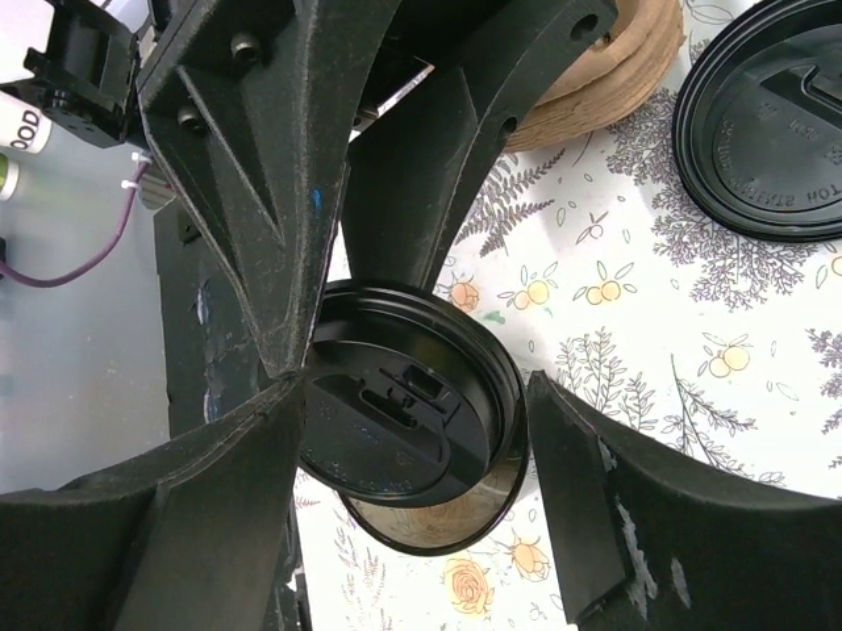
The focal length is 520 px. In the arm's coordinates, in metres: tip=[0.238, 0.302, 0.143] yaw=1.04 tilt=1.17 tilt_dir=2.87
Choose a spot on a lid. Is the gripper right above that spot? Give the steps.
Lid: at (416, 391)
Going straight down, the gripper lands at: (416, 387)
Offset right in the picture ~ 0.001 m
Offset up in the picture ~ -0.001 m
Picture right, in the arm's axes = (cos(yaw), sin(yaw)) = (cos(1.04), sin(1.04)) = (0.506, 0.862)
Picture up, in the arm's axes = (-sin(yaw), cos(yaw)) = (-0.862, 0.506)
Move = offset right * picture right + offset up * picture up = 0.001 * (0.506, 0.862) + (-0.001) * (-0.862, 0.506) = (0.001, 0.000) m
Goal = tip + move = (0.238, 0.302) + (0.001, 0.000) = (0.239, 0.302) m
Distance to move = sqrt(0.001**2 + 0.000**2) = 0.001 m
Lined up (within 0.02 m)? 0.001 < 0.02, so yes
